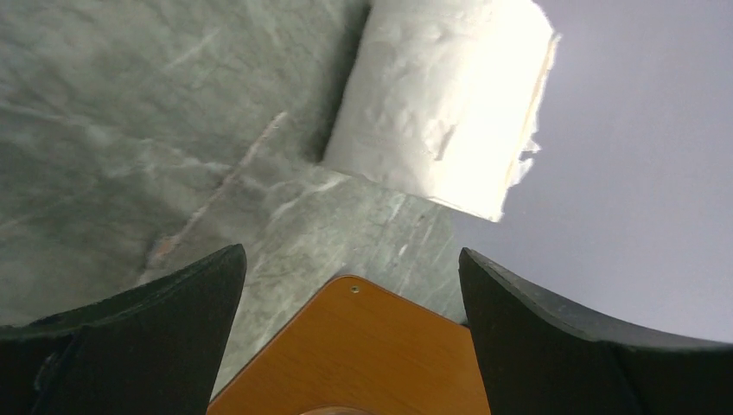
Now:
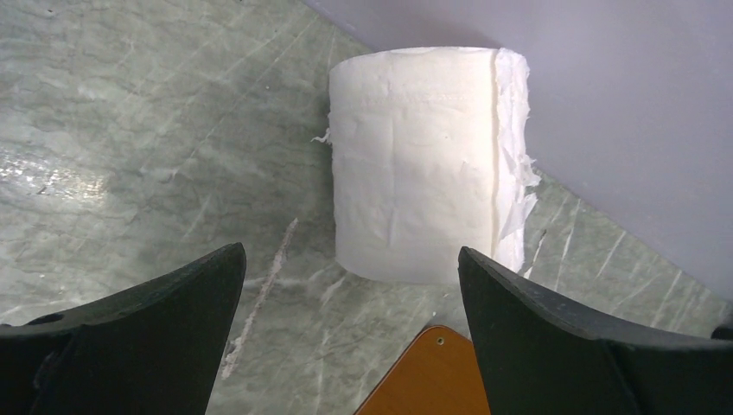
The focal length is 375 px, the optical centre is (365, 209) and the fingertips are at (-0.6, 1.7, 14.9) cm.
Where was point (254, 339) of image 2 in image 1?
[193, 242]
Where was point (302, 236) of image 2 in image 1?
[281, 135]
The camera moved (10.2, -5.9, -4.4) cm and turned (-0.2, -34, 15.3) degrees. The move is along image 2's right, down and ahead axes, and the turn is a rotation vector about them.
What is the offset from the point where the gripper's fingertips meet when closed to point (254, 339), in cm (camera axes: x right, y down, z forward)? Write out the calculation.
Match in image 1: (193, 242)
Lens distortion: small
Corrected for the turn = (193, 242) rotated by (0.2, 34, -15.3) degrees = (438, 250)
Parallax in x = 438 − 254 = 184 px
Pixels from centre = 438 − 365 = 73 px
Depth = (focal length × move right − pixels from centre × move ahead) / parallax = (375 × 10.2 − 73 × (-4.4)) / 184 = (3825 − (-321.2)) / 184 = 4146.2 / 184 = 22.5 cm
Right of the camera = (x − centre x) × depth / focal length = (254 − 365) × 22.5 / 375 = -6.7 cm
Down from the camera = (y − centre y) × depth / focal length = (339 − 209) × 22.5 / 375 = 7.8 cm
Offset = (right, down, depth) − fingertips = (-6.7, 7.8, 22.5) − (-0.6, 1.7, 14.9) = (-6.1, 6.1, 7.6) cm
Between the fingers? no
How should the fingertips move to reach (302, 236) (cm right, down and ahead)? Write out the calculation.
Match in image 1: (281, 135)
Lens distortion: small
Corrected for the turn = (281, 135) rotated by (0.2, 34, -15.3) degrees = (491, 126)
Parallax in x = 491 − 302 = 189 px
Pixels from centre = 491 − 365 = 126 px
Depth = (focal length × move right − pixels from centre × move ahead) / parallax = (375 × 10.2 − 126 × (-4.4)) / 189 = (3825 − (-554.4)) / 189 = 4379.4 / 189 = 23.2 cm
Right of the camera = (x − centre x) × depth / focal length = (302 − 365) × 23.2 / 375 = -3.9 cm
Down from the camera = (y − centre y) × depth / focal length = (236 − 209) × 23.2 / 375 = 1.7 cm
Offset = (right, down, depth) − fingertips = (-3.9, 1.7, 23.2) − (-0.6, 1.7, 14.9) = (-3.3, 0.0, 8.3) cm
Between the fingers? no
